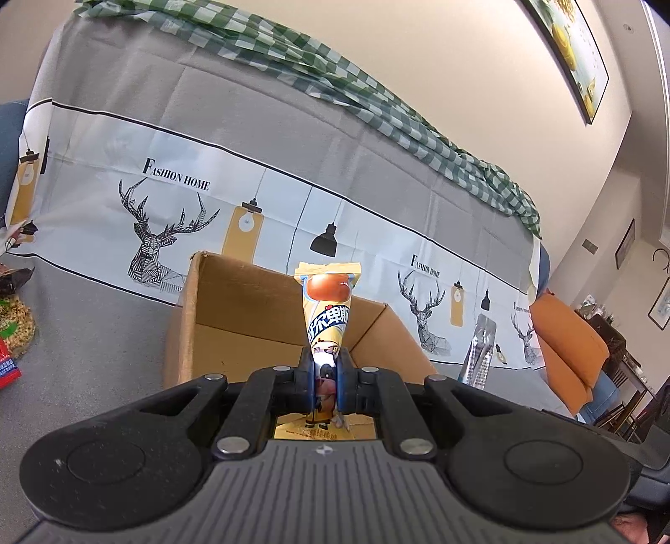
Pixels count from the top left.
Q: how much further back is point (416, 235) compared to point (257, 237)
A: about 17.7 centimeters
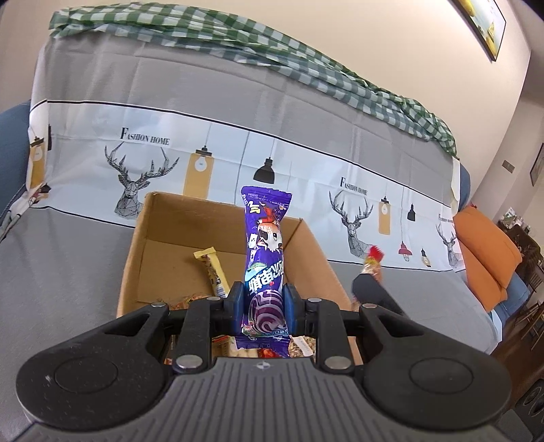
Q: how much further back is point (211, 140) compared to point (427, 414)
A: about 55.4 centimeters
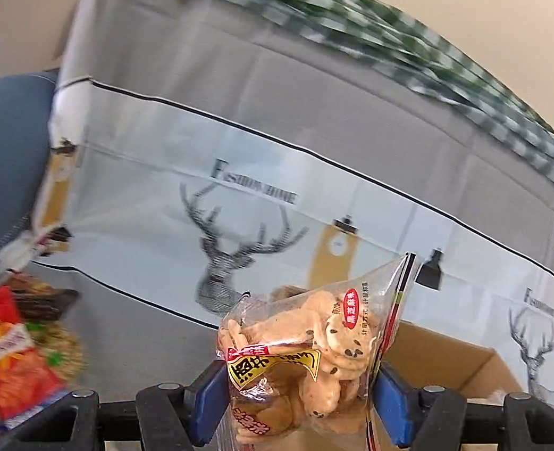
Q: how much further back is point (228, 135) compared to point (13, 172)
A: about 20.9 centimeters
